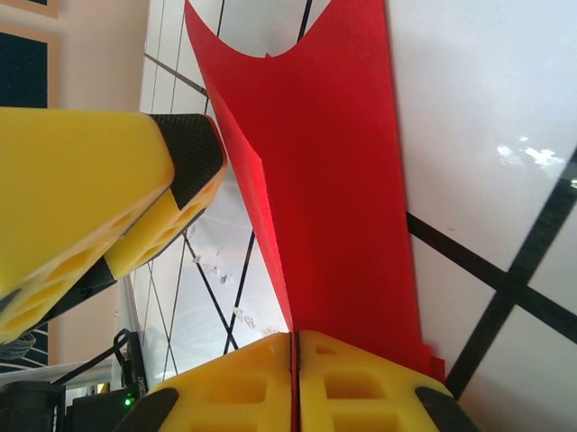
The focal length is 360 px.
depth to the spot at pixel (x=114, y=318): 671 millimetres
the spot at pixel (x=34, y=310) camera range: 83 millimetres
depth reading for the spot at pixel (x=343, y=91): 98 millimetres
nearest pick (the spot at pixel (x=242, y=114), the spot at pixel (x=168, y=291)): the spot at pixel (x=242, y=114)
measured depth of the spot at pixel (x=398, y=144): 86 millimetres
